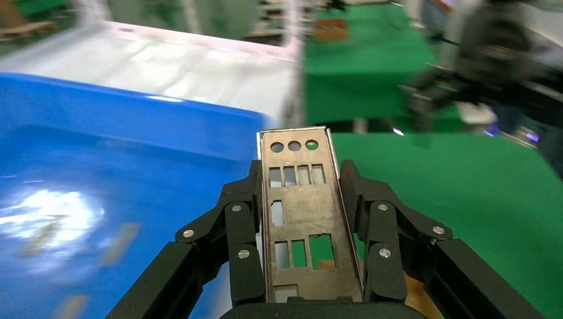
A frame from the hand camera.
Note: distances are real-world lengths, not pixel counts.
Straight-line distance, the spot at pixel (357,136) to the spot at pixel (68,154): 0.69 m.
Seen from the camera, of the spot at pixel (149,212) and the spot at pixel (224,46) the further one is the spot at pixel (224,46).
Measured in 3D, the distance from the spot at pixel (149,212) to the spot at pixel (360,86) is 1.13 m.
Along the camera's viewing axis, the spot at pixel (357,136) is 0.84 m out.
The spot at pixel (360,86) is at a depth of 1.25 m.
